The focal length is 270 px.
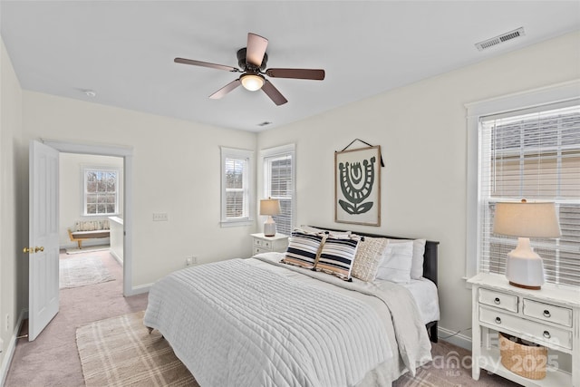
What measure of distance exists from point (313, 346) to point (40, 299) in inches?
124

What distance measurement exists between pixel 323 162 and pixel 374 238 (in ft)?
5.12

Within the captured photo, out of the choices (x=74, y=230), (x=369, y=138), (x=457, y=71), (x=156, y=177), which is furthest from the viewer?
(x=74, y=230)

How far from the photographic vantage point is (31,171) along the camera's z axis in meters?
2.80

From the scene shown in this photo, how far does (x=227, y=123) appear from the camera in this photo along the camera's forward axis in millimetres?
4703

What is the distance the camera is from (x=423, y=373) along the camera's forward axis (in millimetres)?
2264

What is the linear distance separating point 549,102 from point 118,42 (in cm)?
351

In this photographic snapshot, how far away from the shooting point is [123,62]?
8.48 ft

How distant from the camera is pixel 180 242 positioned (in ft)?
14.8

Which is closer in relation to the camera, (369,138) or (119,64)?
(119,64)

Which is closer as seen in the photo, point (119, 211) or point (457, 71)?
point (457, 71)

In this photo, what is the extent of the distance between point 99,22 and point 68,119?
85.2 inches

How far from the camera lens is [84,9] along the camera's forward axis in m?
1.85

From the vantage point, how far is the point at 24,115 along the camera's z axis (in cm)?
326

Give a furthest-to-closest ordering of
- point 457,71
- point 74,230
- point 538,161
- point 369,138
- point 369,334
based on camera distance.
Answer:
point 74,230 → point 369,138 → point 457,71 → point 538,161 → point 369,334

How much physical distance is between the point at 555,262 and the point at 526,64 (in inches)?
64.7

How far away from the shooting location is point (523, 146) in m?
2.37

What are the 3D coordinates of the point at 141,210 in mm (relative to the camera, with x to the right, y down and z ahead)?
(-2213, 257, 4105)

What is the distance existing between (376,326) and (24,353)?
321 cm

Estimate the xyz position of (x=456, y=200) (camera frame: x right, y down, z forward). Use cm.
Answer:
(164, 7, 271)

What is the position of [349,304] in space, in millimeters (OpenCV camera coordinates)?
(440, 819, 2037)

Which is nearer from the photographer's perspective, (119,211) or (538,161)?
(538,161)

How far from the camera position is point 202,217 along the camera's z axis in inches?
187
